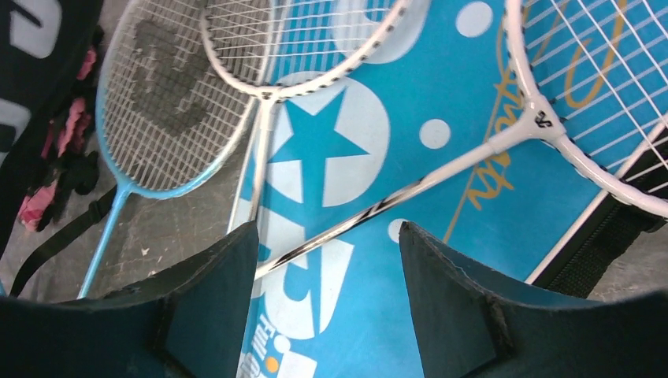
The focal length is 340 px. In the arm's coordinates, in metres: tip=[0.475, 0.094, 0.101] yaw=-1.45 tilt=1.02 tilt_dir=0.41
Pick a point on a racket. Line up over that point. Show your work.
Racket: pixel (592, 42)
Spot straight below the gripper: (378, 223)
Gap right in the image: about 0.109 m
Gap up in the image: about 0.082 m
Image right, in the arm's axes = (cos(yaw), sin(yaw)) = (cos(-1.45), sin(-1.45)) = (0.121, -0.993)
Image up, in the arm's axes = (-sin(yaw), cos(yaw)) = (0.993, 0.121)
Move = gap right * image right + gap up * image up = 0.109 * (0.121, -0.993) + 0.082 * (0.993, 0.121) = (0.095, -0.098) m
Target = tip + move = (0.475, 0.094) + (0.095, -0.098) = (0.570, -0.004) m
Distance to move = sqrt(0.095^2 + (-0.098)^2) = 0.136 m
Lined up before moving (within 0.02 m)? 0.136 >= 0.02, so no
